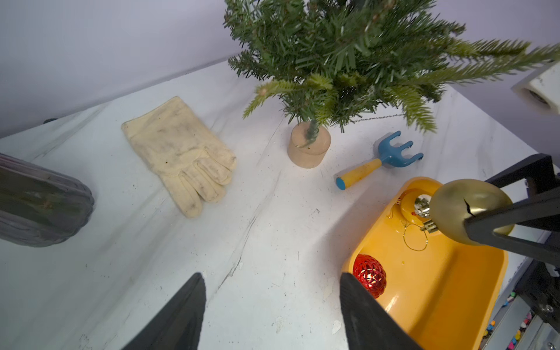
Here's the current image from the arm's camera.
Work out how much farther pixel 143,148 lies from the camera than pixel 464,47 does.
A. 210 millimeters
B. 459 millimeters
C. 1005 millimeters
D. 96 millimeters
A
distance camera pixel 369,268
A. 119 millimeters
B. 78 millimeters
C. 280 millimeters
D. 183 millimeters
C
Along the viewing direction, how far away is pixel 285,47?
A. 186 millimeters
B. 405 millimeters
A
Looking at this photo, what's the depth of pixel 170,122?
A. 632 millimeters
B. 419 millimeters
B
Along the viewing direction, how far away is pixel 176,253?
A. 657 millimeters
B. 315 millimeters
B
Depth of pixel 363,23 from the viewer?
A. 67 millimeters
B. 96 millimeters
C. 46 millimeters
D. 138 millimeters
D
